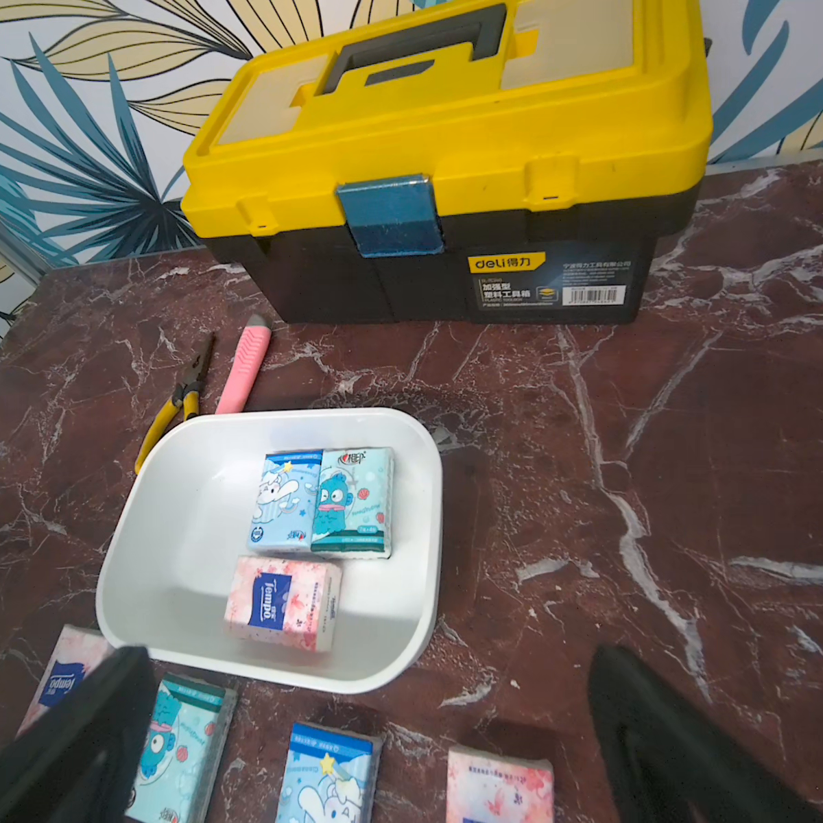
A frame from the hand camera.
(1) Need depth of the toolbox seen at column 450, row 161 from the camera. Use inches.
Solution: 11.2 inches
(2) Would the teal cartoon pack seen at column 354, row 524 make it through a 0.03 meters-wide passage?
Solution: no
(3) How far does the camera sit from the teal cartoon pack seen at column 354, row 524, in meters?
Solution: 0.326 meters
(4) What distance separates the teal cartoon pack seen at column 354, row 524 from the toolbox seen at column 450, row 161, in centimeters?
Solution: 23.0 centimeters
